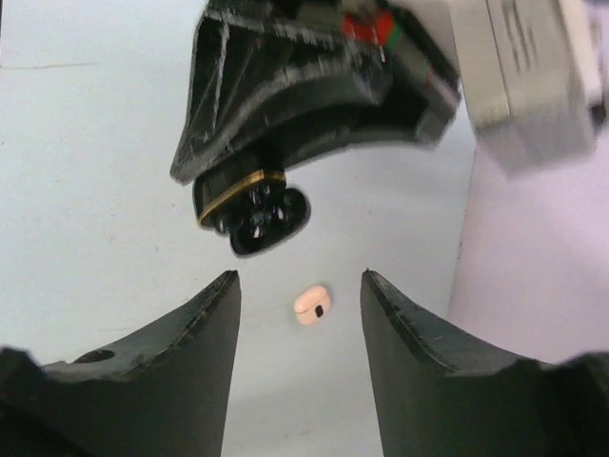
### I want to know how far the spot at column 102, row 75 is from the camera. [cm]
38.0

### I want to know how far the spot at column 174, row 47 is from the camera. [cm]
41.4

### I want to know how far the spot at column 409, row 76 is from the camera. [cm]
13.9

### I want to know how far the spot at column 138, row 118 is from the camera. [cm]
40.4

